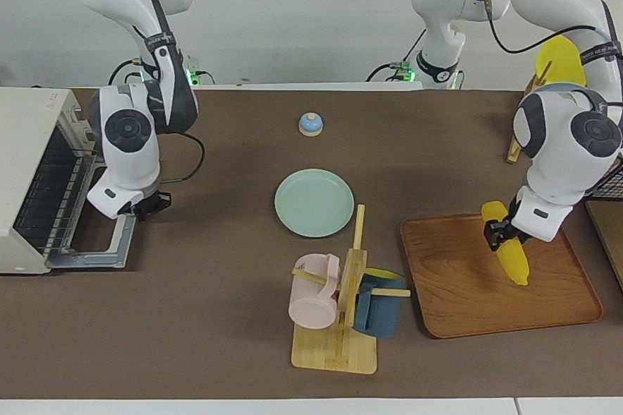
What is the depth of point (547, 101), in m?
0.681
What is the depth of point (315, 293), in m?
0.681
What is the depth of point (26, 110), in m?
0.908
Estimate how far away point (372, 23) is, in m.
1.807
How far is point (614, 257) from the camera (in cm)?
94.9
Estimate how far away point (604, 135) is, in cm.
60.1
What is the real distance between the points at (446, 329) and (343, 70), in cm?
140.3
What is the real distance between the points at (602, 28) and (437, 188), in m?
0.471
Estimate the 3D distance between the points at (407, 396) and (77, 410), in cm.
58.8
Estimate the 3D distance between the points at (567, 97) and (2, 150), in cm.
101.3
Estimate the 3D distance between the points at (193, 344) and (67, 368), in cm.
23.2
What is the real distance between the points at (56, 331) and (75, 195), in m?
0.293
